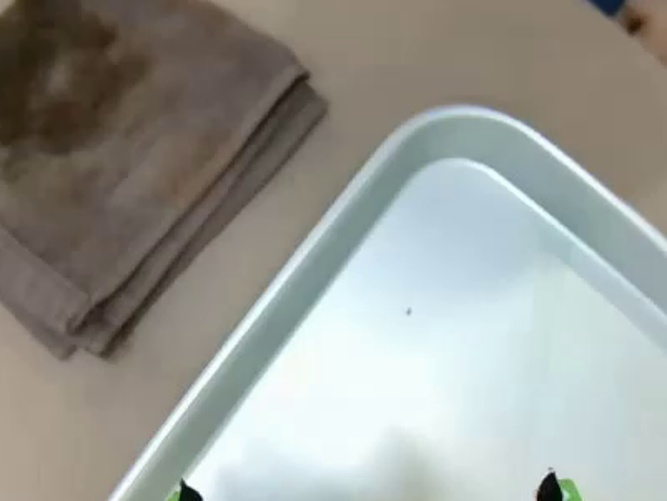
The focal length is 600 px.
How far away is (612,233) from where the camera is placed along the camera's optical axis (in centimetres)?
26.3

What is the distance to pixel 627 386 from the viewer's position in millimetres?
257

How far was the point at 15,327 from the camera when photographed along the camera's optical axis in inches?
9.30

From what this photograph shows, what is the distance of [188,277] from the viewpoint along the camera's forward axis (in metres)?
0.250

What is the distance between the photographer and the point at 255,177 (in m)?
0.264

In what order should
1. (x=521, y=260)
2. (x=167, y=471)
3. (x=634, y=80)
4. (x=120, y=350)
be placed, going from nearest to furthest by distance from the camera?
(x=167, y=471) < (x=120, y=350) < (x=521, y=260) < (x=634, y=80)

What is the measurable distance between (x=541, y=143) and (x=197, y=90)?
0.156 m

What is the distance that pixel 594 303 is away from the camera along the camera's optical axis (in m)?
0.266

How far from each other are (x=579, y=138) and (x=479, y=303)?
0.107 metres

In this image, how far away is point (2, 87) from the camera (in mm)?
257

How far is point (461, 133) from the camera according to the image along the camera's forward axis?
0.265 metres

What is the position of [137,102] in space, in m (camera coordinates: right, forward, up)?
(-0.089, 0.263, 0.069)

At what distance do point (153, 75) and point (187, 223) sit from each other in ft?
0.244

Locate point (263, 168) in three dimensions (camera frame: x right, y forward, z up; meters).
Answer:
(-0.031, 0.265, 0.036)

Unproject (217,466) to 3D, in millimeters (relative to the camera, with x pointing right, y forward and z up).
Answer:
(-47, 227, -85)

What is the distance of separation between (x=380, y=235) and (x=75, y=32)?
0.584 feet

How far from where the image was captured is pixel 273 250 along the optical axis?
0.257 metres

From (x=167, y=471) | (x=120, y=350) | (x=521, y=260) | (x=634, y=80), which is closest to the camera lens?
(x=167, y=471)

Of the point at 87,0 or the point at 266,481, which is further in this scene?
the point at 87,0

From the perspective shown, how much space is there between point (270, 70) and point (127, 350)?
5.47 inches

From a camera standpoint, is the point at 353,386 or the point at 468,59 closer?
the point at 353,386

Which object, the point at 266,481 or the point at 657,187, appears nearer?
the point at 266,481
